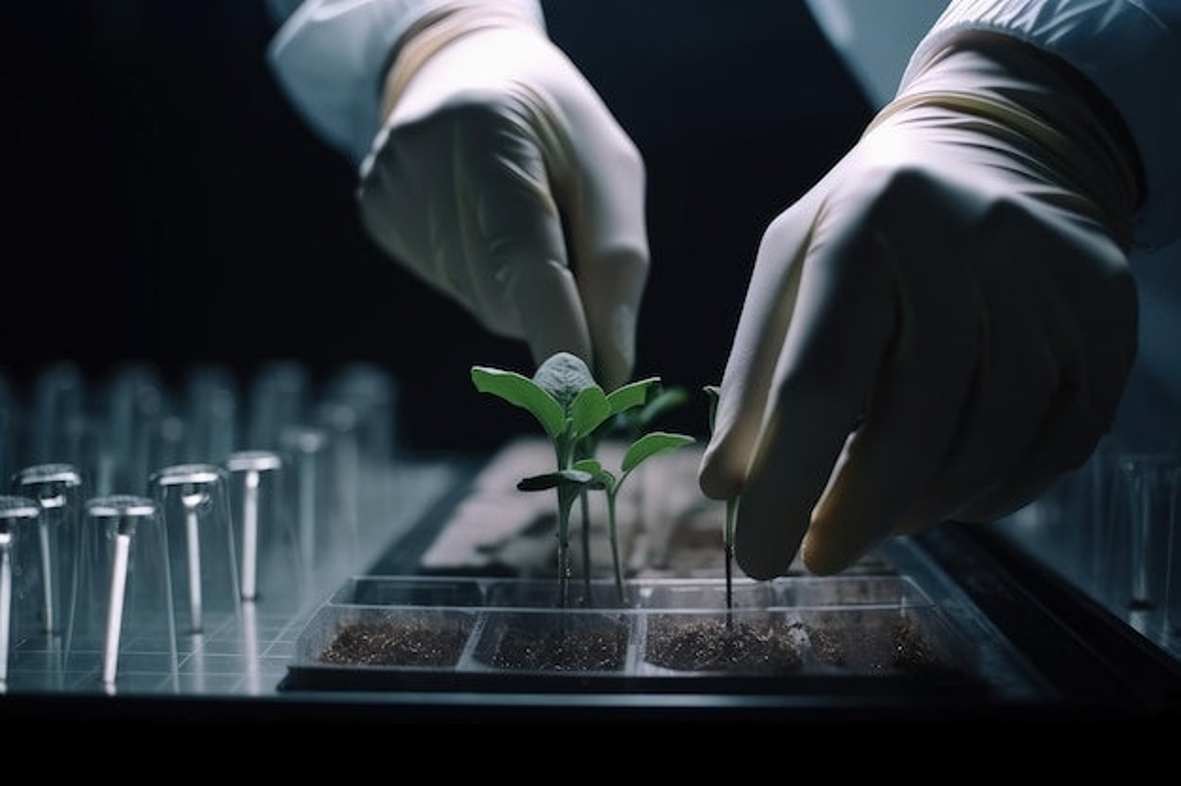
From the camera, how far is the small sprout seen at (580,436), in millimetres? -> Around 542 mm.
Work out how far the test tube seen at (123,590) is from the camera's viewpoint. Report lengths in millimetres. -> Around 534 mm.
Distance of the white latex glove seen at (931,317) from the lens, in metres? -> Around 0.473 m.
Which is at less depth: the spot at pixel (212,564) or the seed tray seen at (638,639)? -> The seed tray seen at (638,639).
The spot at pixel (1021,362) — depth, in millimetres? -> Around 476 mm.
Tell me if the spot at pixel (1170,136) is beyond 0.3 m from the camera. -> Yes.
